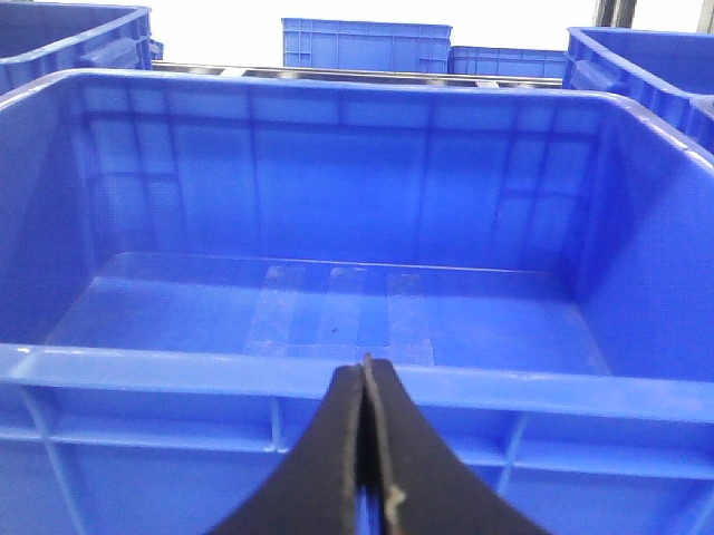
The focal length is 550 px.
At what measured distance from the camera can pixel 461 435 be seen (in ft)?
0.544

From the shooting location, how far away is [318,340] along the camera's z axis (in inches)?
15.90

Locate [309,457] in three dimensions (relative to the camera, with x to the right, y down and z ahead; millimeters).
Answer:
(-6, 29, 78)

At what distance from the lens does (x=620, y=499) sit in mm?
180

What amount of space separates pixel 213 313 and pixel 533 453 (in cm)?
30.7

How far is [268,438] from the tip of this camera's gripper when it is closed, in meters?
0.063

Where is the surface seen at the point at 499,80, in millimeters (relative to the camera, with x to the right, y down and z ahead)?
(278, -331, 1051)

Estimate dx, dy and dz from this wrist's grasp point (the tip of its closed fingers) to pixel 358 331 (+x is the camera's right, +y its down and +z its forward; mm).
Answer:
(1, 26, 297)

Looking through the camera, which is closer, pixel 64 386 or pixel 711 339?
pixel 64 386

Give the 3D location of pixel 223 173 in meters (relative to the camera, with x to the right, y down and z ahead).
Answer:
(-0.106, -0.066, 0.448)

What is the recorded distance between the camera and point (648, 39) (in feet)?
2.243

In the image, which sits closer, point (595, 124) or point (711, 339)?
point (711, 339)

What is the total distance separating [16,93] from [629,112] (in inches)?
16.28

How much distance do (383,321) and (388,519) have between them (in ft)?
1.185

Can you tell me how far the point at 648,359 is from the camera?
33.8 centimetres

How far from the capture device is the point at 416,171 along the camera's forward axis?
1.442ft

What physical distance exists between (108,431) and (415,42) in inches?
53.20

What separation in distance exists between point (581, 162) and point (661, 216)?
0.359ft

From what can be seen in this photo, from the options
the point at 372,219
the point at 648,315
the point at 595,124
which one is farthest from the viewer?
the point at 372,219

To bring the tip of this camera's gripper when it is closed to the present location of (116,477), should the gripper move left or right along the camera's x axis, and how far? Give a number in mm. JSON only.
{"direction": "left", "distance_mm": 81}

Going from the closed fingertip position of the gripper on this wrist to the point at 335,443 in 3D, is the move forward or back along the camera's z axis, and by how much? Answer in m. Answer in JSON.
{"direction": "back", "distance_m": 0.035}

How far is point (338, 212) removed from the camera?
1.514 ft

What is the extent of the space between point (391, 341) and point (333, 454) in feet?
1.081

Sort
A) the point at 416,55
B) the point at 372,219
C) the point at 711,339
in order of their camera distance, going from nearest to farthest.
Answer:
the point at 711,339, the point at 372,219, the point at 416,55

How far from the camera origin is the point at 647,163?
35.4cm

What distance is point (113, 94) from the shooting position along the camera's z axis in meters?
0.421

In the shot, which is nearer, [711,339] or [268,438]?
[268,438]
